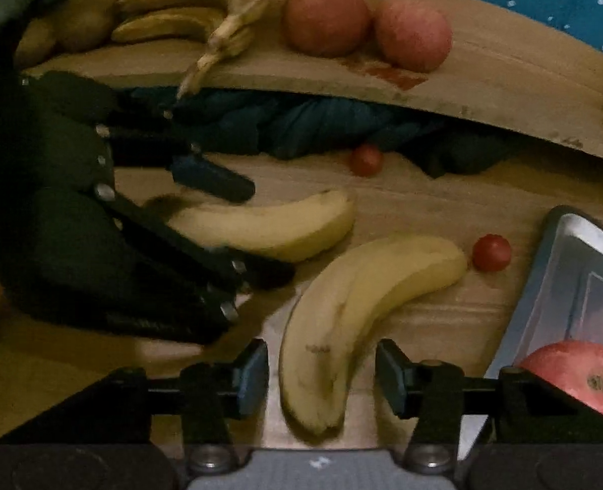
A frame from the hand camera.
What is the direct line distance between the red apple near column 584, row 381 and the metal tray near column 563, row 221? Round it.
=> 18 centimetres
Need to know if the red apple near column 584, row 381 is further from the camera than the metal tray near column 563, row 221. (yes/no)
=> no
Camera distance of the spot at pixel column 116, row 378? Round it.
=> 8 centimetres
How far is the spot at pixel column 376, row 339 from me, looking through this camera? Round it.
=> 18 centimetres
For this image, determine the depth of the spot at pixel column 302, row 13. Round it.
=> 23 centimetres
